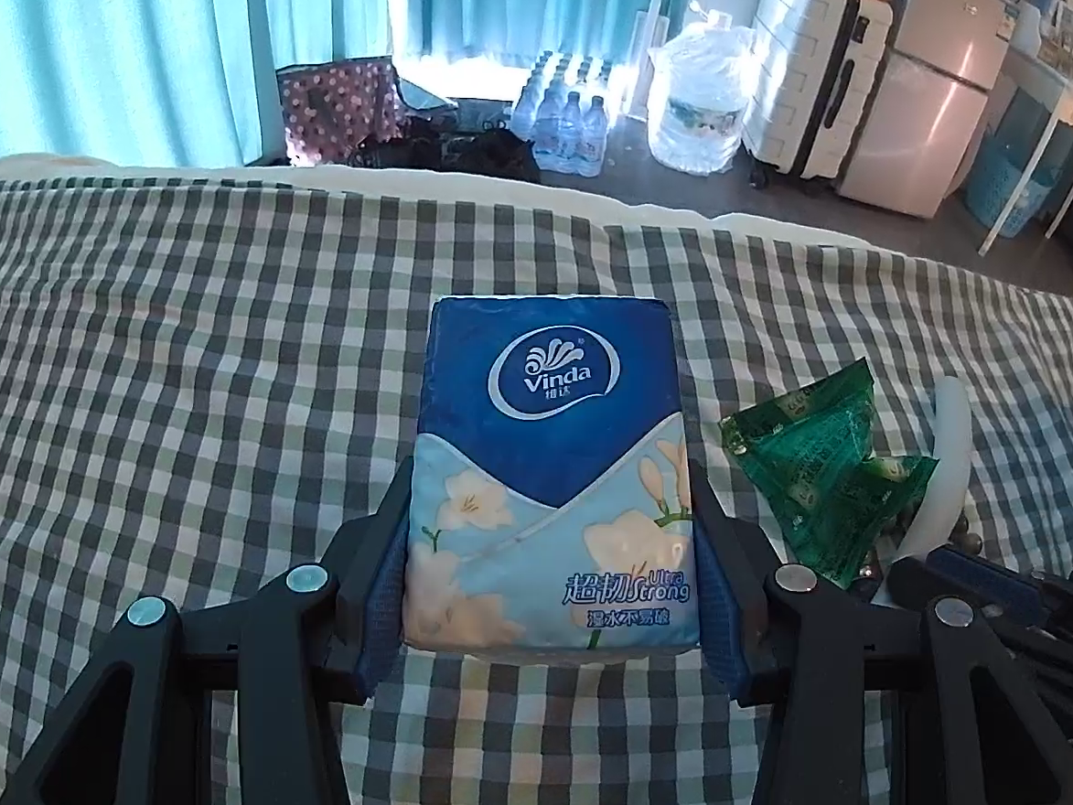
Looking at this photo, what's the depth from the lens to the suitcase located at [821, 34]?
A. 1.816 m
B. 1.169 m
B

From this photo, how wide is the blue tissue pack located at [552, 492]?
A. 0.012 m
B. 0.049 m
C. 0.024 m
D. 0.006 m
B

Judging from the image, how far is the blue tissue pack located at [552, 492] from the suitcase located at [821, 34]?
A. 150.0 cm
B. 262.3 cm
A

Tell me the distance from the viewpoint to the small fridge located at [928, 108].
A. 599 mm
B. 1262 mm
B

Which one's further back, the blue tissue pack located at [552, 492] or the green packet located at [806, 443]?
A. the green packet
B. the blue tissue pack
A

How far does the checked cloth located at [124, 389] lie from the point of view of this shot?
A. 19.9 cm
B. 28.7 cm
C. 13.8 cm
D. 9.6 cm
A

